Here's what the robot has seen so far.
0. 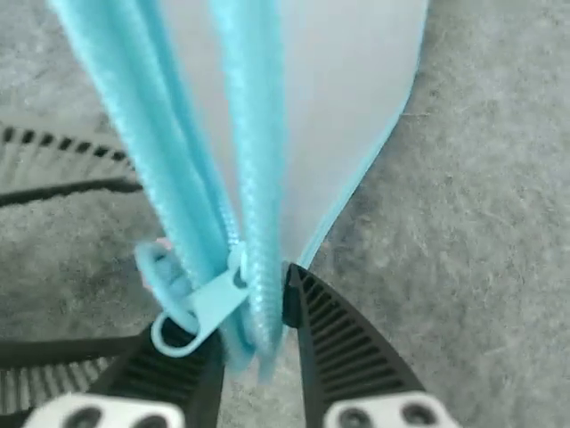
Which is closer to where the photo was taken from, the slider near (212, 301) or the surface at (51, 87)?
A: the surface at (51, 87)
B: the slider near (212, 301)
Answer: B
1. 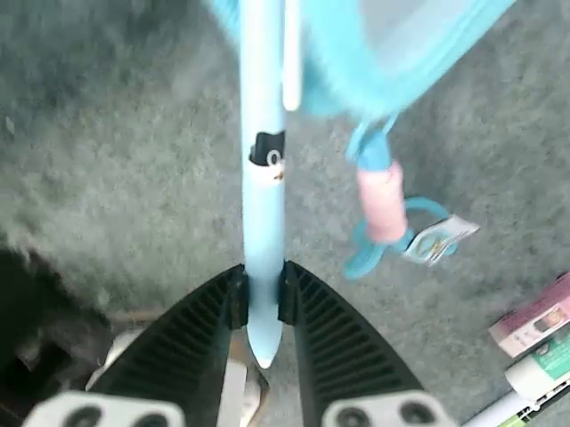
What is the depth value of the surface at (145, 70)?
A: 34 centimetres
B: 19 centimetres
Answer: B
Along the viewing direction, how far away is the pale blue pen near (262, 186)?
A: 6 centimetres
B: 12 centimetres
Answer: B
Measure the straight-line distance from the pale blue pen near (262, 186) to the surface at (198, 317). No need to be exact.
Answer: 4 centimetres
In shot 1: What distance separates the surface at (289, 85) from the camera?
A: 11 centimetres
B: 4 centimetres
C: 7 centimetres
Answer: A
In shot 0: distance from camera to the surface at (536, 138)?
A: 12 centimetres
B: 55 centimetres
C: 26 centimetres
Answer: C
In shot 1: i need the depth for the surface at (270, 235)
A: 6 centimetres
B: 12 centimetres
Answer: B
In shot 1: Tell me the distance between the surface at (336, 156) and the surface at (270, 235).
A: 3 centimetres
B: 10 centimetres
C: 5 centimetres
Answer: B
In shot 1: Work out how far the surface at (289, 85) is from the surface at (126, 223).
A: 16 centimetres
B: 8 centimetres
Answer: A
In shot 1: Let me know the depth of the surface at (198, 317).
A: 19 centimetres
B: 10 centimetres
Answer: B
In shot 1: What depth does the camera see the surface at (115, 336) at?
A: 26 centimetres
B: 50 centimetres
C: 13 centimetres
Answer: A
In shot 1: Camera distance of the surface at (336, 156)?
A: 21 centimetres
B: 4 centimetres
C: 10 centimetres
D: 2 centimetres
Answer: A
